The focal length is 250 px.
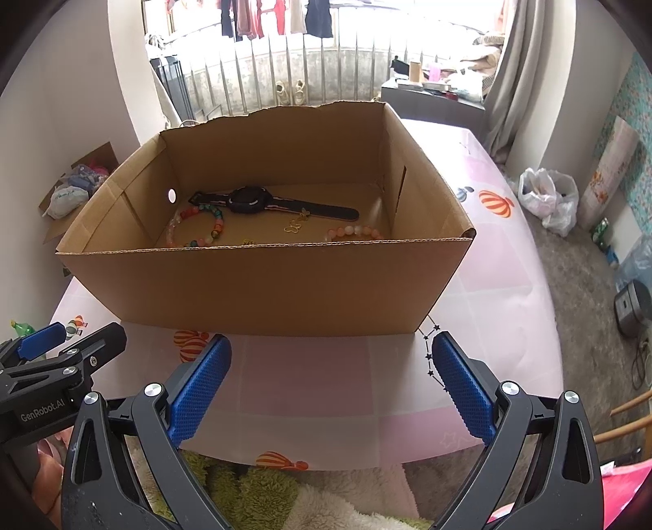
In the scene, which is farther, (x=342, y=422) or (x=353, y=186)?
(x=353, y=186)

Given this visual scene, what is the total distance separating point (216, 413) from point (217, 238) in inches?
7.40

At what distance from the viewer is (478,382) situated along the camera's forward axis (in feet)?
0.230

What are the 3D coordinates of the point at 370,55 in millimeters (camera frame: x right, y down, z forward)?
(298, -1681, 1449)

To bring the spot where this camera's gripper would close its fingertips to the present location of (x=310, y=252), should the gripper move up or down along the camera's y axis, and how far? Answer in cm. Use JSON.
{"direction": "up", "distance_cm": 4.2}

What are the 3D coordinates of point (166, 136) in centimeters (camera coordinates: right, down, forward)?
(-22.1, -17.1, 24.3)

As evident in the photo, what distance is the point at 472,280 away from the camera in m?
0.225

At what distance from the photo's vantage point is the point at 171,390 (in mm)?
63

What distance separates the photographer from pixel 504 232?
0.269m

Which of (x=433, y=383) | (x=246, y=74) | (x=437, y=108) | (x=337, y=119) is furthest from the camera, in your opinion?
(x=246, y=74)

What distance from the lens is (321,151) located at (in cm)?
28.3

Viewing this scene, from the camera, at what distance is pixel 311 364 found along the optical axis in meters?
0.181

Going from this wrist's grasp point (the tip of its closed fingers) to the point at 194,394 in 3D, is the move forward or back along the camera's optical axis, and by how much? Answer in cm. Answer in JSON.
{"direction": "back", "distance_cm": 5.9}

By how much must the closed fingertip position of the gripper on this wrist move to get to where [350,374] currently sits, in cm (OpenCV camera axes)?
(1.2, 4.4, 4.6)

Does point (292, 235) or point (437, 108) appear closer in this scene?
point (292, 235)

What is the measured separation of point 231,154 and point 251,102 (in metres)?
1.972

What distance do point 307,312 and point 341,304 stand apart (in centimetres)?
2.5

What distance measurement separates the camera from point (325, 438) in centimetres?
14.6

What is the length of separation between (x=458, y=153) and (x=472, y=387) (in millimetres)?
458

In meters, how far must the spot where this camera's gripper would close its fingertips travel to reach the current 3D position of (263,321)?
0.066

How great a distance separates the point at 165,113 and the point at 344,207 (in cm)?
130.3

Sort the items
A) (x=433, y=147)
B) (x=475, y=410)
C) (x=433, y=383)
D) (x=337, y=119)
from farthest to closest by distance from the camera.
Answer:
(x=433, y=147) > (x=337, y=119) > (x=433, y=383) > (x=475, y=410)

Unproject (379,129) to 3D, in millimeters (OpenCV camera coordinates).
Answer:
(55, -162, 261)

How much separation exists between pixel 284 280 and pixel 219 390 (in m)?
0.116

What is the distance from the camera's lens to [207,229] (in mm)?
274

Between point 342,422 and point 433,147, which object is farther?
point 433,147

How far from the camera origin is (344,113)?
24.5 centimetres
